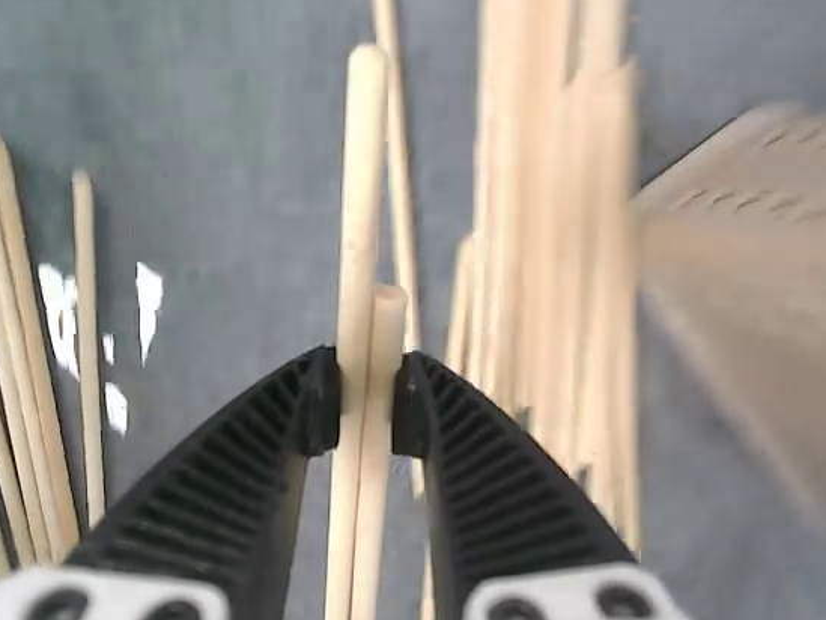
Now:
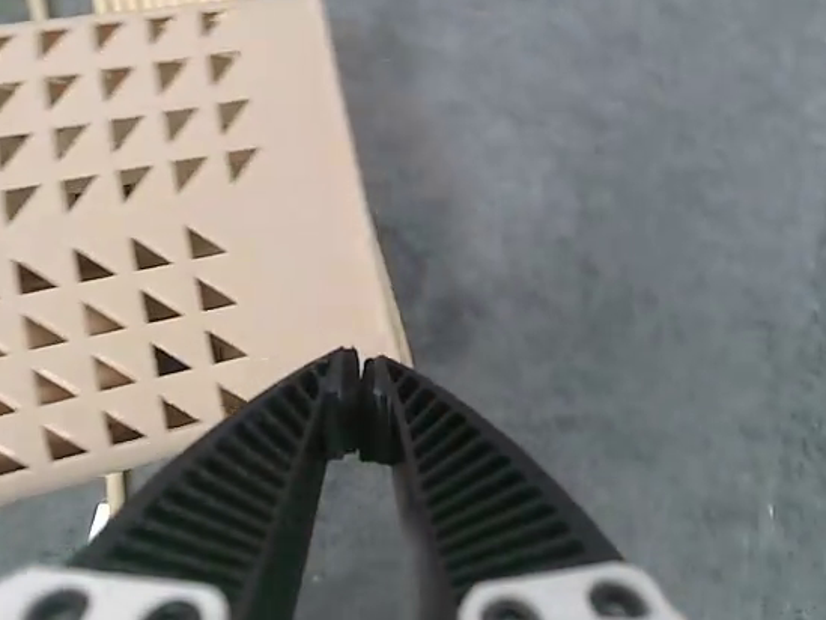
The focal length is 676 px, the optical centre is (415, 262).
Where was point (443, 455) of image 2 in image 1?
on the gripper
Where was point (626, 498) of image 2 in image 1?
out of view
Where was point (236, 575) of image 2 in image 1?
on the gripper
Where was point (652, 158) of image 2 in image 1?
out of view
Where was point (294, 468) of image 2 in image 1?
on the gripper
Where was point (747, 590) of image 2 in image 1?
out of view
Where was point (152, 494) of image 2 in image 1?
on the gripper
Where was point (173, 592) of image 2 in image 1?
on the gripper
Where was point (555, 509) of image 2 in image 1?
on the gripper
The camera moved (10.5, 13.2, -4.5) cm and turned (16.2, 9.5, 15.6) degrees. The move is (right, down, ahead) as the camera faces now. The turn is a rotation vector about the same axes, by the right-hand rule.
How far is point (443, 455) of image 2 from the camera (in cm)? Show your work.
In image 1: it moves with the camera, so can't triangulate
Estimated depth ≈ 10.3 cm
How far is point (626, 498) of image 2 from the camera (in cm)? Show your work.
In image 1: out of view, so can't triangulate
Estimated depth ≈ 28.5 cm
